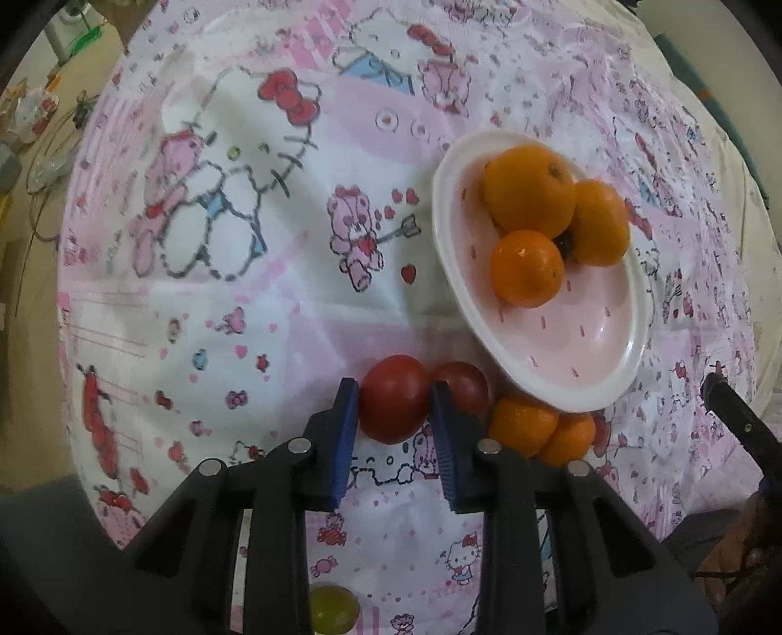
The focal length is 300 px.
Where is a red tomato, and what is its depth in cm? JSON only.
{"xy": [395, 389], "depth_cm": 11.8}
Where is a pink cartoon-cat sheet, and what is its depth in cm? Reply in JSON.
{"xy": [248, 250], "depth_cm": 12.4}
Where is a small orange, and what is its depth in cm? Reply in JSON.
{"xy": [525, 263], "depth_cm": 14.0}
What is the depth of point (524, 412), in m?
0.136
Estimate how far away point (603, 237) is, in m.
0.160
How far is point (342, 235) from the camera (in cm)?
13.7
